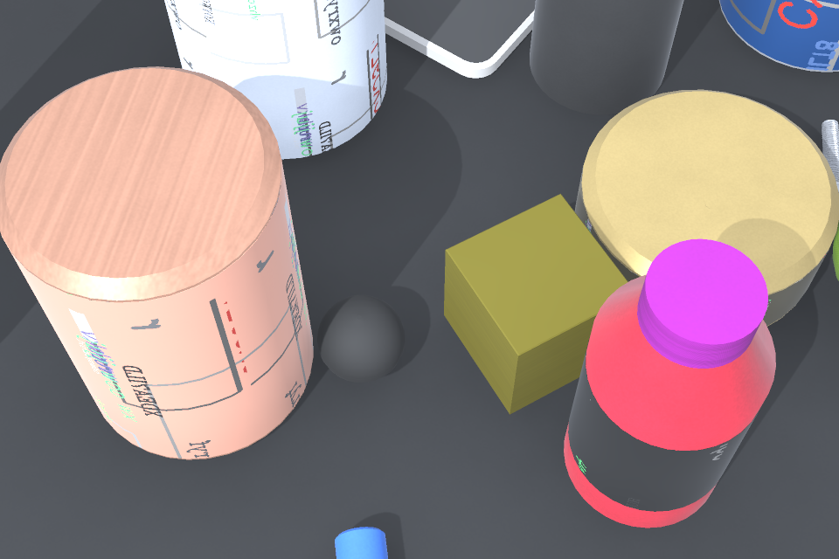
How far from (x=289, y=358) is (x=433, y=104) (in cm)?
13.8

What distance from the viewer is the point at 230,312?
0.314 m

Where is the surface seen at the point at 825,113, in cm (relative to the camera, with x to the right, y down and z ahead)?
(15.4, -6.3, 45.4)

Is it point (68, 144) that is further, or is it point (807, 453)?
point (807, 453)

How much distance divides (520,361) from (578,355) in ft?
0.097

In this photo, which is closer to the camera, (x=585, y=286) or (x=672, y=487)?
(x=672, y=487)

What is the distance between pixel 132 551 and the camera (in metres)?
0.369

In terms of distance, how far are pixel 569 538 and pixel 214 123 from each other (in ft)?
0.546

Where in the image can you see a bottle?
(670, 384)

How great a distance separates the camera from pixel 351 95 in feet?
1.387

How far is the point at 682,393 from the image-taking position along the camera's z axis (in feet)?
0.997

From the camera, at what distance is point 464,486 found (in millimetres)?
379

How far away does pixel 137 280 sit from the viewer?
0.291m

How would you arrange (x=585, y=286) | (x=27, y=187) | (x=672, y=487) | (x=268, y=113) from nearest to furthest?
1. (x=27, y=187)
2. (x=672, y=487)
3. (x=585, y=286)
4. (x=268, y=113)

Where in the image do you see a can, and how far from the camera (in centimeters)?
[163,256], 29.4 centimeters

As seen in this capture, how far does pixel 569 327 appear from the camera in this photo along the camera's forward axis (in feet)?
1.180

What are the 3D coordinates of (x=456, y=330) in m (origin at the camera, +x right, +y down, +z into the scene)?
(0.013, 0.017, 0.404)

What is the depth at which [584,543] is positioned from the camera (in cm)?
37.0
